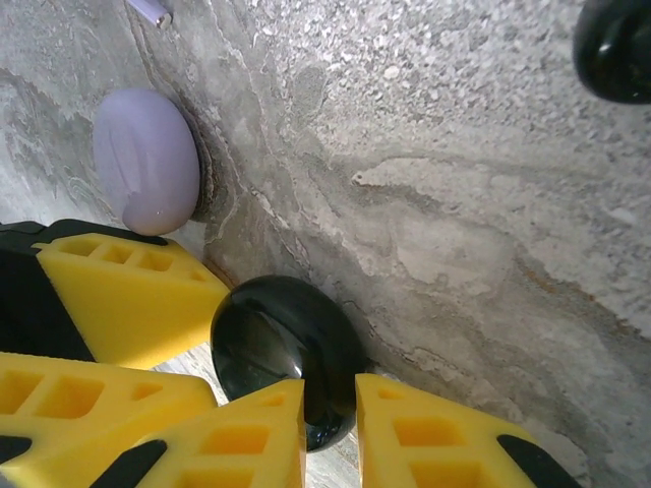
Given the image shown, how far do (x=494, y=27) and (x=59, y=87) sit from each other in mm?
219

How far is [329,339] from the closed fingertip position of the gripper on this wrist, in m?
0.013

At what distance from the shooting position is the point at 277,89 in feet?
0.334

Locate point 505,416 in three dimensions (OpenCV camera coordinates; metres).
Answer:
(0.037, 0.036, 0.082)

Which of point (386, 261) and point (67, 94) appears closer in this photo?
point (386, 261)

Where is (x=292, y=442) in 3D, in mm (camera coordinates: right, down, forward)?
(-6, 32, 64)

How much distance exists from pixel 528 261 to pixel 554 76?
3.1cm

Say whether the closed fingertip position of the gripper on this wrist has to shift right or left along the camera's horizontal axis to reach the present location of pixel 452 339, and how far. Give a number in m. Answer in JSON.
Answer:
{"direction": "right", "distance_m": 0.026}

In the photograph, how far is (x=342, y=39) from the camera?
8.5cm

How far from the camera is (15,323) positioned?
0.123m

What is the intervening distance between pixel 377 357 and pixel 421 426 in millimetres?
31

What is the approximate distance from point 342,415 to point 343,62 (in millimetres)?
82

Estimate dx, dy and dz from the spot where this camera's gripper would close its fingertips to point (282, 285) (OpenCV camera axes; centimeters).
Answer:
(-1.3, -2.5, 0.9)

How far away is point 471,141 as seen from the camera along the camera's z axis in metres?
0.073

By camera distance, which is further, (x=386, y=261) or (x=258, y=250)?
(x=258, y=250)

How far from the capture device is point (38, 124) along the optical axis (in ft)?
0.788

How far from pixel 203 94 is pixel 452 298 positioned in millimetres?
95

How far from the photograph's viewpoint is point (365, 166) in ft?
0.294

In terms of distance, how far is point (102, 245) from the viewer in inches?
5.19

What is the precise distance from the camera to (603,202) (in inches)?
2.42

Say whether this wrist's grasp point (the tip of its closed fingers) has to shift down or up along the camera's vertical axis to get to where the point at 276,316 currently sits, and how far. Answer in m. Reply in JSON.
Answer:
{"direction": "up", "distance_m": 0.018}

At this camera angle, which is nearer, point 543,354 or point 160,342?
point 543,354

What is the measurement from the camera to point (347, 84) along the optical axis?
0.087 meters

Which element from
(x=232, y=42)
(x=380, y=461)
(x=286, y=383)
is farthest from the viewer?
(x=232, y=42)

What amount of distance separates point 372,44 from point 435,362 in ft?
0.230

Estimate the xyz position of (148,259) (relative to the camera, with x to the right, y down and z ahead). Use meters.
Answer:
(-0.061, 0.006, 0.135)

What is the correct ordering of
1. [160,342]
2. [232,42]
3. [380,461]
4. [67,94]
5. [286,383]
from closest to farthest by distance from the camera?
[380,461]
[286,383]
[232,42]
[160,342]
[67,94]
